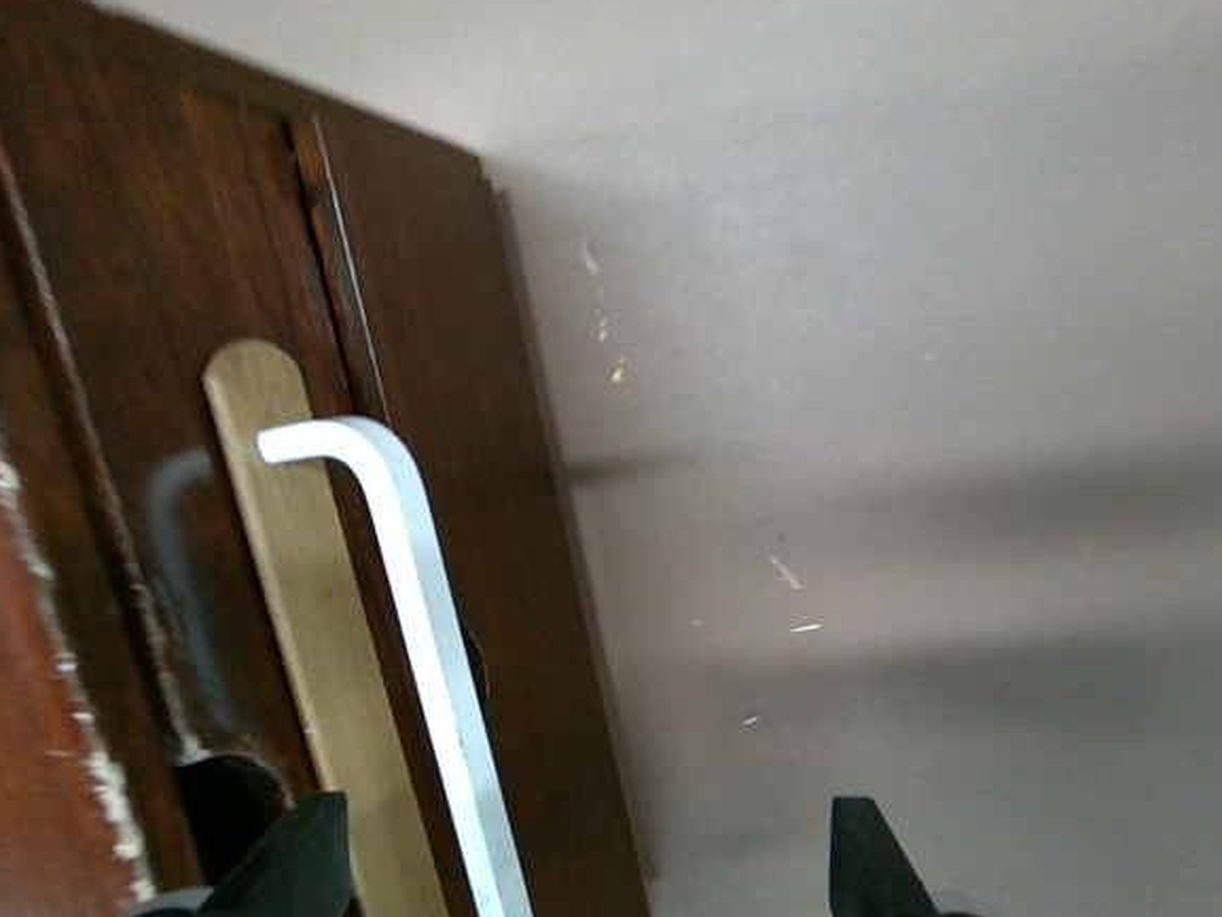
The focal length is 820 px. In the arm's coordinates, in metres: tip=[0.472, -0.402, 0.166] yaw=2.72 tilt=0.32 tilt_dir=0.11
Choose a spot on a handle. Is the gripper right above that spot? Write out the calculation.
Handle: pixel (416, 623)
Where the gripper would land: (737, 558)
Error right in the image ≈ -0.041 m
Error up in the image ≈ 0.034 m (measured in the arm's xy plane; from this camera angle, the point appears below the landing spot)
Image right, in the arm's axes = (cos(yaw), sin(yaw)) = (cos(2.72), sin(2.72)) = (-0.912, 0.409)
Image up, in the arm's axes = (-sin(yaw), cos(yaw)) = (-0.409, -0.912)
Move = error right × image right + error up × image up = -0.041 × (-0.912, 0.409) + 0.034 × (-0.409, -0.912) = (0.023, -0.048) m
Goal = tip + move = (0.472, -0.402) + (0.023, -0.048) = (0.495, -0.450) m
Distance to move = √(0.023² + (-0.048)²) = 0.053 m
Lined up (within 0.02 m)? 0.053 ≥ 0.02, so no
